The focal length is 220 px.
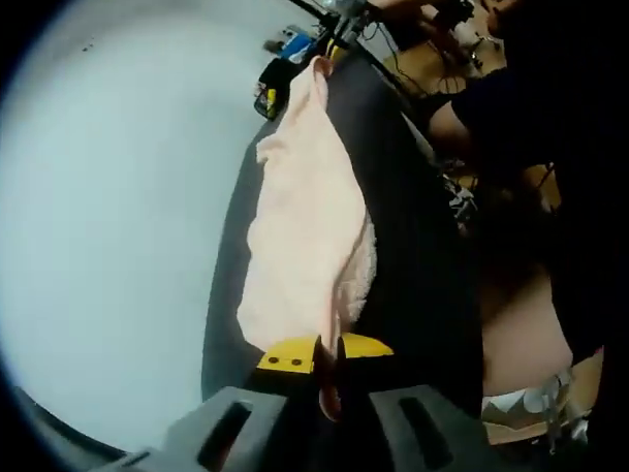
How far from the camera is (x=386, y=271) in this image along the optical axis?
14.1 cm

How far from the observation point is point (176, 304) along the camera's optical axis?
0.56m

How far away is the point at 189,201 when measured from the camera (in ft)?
2.31

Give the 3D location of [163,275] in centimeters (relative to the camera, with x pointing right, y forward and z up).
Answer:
(-47.9, 56.4, -12.2)

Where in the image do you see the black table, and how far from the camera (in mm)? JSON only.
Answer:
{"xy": [420, 258], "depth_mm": 125}

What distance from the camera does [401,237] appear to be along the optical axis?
14.1 centimetres

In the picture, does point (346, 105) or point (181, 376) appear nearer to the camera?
point (346, 105)

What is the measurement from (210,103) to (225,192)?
1.797ft

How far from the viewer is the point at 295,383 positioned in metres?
0.07

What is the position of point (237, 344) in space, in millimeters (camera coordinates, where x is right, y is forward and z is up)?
(-133, 322, -183)

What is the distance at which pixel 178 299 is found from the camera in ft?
1.87

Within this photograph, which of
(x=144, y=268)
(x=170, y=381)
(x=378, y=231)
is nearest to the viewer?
(x=378, y=231)

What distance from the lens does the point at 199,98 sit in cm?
85.1

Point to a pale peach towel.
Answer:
(302, 227)

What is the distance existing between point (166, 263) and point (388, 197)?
2.271 ft

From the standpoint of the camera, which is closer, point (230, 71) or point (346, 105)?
point (346, 105)

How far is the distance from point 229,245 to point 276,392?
0.55 meters

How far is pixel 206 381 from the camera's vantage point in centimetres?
44.8

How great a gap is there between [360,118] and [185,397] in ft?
2.63
